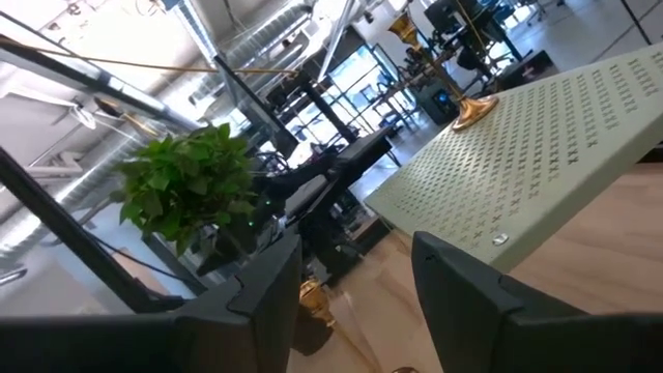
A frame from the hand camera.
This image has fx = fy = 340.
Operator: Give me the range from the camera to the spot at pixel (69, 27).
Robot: about 2442 mm
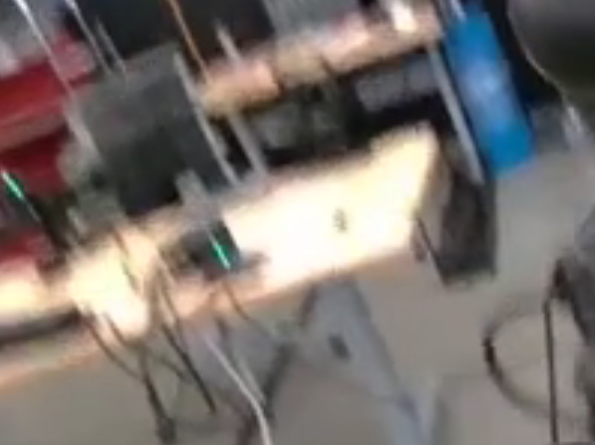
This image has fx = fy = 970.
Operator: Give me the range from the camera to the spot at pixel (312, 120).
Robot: about 2557 mm
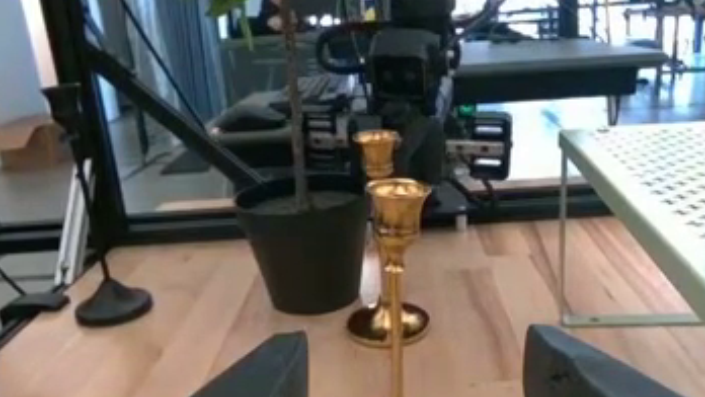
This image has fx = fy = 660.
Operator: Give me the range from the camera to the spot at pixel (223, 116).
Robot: about 1123 mm
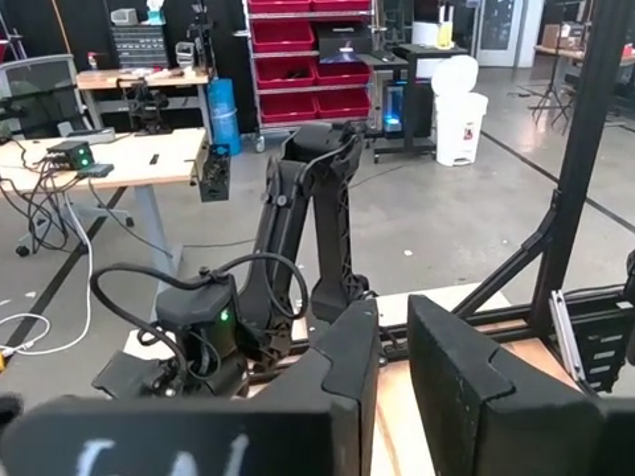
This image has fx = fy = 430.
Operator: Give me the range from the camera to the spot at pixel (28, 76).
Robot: about 2515 mm
